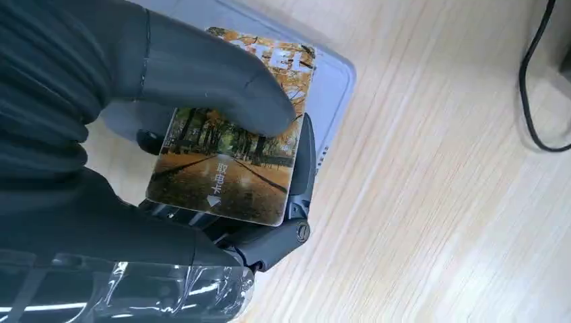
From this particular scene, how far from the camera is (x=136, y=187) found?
19.1 cm

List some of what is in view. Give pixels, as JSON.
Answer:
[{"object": "card", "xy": [233, 158]}, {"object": "sensor", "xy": [333, 83]}]

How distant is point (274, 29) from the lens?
0.593 ft

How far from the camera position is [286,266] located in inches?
8.72
